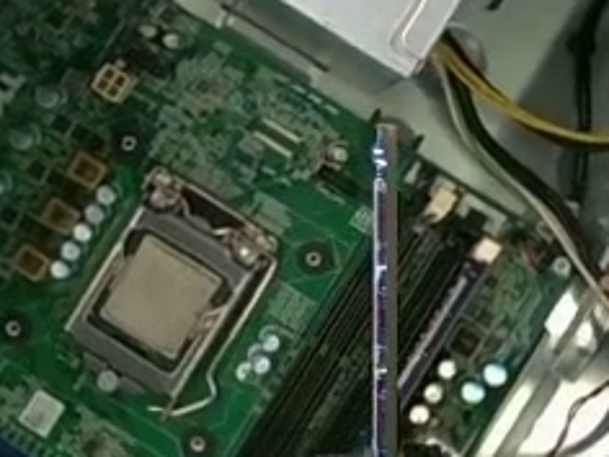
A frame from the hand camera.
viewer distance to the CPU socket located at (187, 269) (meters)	0.346
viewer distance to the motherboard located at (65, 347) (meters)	0.351
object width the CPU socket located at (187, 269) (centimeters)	4.8
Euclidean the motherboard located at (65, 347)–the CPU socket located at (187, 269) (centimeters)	5.1
